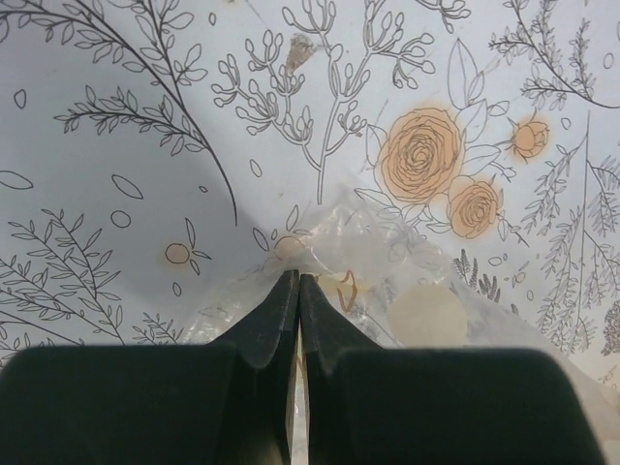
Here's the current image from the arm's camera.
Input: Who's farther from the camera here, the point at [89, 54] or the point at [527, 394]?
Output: The point at [89, 54] is further.
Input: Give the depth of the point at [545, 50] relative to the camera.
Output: The depth is 154 millimetres.
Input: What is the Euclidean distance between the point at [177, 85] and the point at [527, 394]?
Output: roughly 120 millimetres
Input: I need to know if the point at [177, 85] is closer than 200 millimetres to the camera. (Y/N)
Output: Y
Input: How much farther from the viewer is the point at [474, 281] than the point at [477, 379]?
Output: Depth difference is 158 millimetres.
